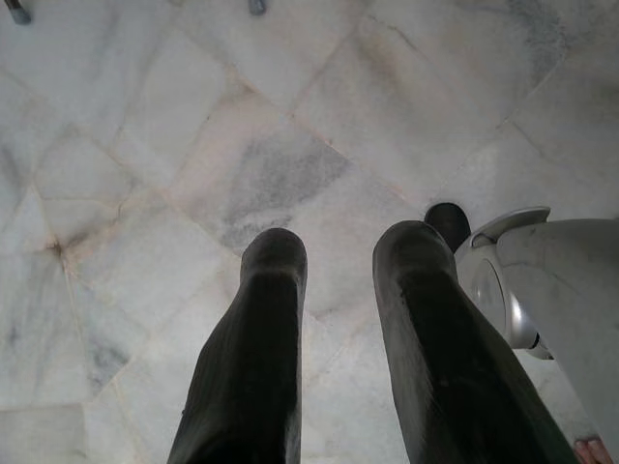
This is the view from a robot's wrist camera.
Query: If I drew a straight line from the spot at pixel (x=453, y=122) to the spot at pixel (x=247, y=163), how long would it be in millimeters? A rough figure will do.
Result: Roughly 314 millimeters
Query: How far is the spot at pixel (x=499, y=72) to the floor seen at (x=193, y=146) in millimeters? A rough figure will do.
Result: Roughly 469 millimeters
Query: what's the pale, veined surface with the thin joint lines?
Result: a stone-look tiled floor
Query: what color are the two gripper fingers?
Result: they're black or very dark grey.
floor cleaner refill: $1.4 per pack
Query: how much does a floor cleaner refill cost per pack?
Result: $1.4
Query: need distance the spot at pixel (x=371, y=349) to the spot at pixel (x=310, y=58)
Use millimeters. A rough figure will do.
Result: Roughly 454 millimeters
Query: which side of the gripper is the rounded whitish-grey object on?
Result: it's to the right of the gripper fingers.
